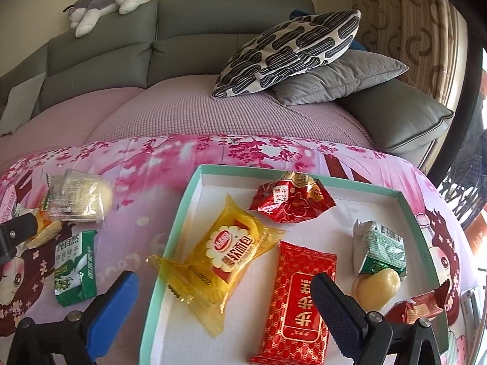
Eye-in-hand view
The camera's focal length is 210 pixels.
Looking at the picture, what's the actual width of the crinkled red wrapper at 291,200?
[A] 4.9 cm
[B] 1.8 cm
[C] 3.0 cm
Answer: A
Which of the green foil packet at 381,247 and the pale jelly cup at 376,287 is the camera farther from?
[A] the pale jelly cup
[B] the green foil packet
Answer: B
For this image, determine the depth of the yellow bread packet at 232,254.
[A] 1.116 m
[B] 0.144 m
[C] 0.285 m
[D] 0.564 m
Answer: B
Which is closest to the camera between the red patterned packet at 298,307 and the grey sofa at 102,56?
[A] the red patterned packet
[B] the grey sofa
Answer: A
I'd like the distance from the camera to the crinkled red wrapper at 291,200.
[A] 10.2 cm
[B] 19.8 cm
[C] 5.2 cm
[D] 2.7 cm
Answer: B
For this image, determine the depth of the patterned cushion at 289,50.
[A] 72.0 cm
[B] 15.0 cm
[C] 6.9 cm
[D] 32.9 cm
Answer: D
